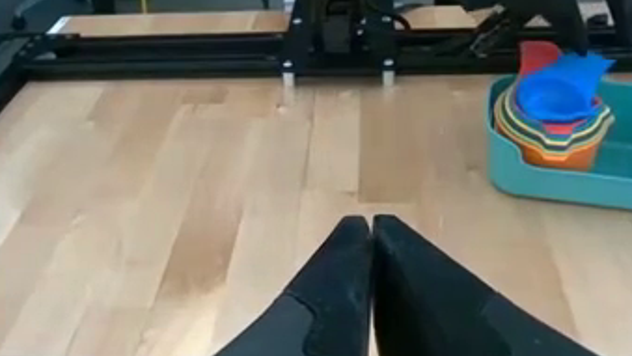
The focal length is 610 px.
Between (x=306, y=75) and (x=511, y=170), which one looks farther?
(x=306, y=75)

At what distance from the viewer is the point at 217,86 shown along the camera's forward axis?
2.150 ft

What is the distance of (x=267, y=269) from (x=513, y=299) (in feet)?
0.57

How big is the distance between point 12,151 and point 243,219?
259 mm

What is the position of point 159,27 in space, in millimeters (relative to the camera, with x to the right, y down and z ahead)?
(-199, -192, 753)

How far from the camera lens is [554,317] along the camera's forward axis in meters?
0.40

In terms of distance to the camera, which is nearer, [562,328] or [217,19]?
[562,328]

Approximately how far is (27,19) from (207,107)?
106.59 inches

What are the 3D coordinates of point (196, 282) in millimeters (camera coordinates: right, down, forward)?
(-86, 75, 442)

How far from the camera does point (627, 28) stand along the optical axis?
462mm

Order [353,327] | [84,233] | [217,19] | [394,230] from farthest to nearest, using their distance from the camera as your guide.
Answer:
[217,19]
[84,233]
[394,230]
[353,327]

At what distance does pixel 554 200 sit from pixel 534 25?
0.28 metres

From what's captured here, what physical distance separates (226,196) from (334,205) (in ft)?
0.30

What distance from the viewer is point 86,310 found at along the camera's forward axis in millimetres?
426

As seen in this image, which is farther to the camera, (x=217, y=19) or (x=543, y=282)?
(x=217, y=19)

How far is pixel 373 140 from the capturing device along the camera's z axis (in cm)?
56.3

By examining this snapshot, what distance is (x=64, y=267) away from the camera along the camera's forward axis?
0.46 metres

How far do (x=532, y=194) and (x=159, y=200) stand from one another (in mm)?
303

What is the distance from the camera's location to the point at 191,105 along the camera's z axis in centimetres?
62.7

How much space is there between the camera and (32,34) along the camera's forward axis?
8.800 feet

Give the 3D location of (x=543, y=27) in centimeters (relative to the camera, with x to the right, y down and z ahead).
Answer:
(25.7, -17.1, 67.3)

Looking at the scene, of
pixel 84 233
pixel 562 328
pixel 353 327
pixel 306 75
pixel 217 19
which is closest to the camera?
pixel 353 327

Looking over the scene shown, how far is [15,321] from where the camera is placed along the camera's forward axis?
0.42 metres
